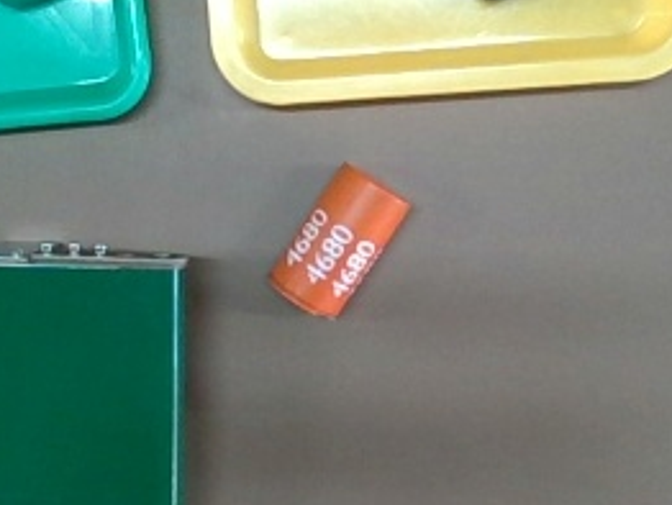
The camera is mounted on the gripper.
Q1. Based on this photo, what's the distance between point x=242, y=303 and point x=209, y=465 (inches)? Format: JSON
A1. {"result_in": 4.0}

Q2. Tell me the distance from the viewpoint to point x=91, y=47. [inches] Format: JSON
A2. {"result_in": 22.3}

Q3. Point x=283, y=301 from point x=183, y=60, distance (inches)? Format: JSON
A3. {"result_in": 5.9}

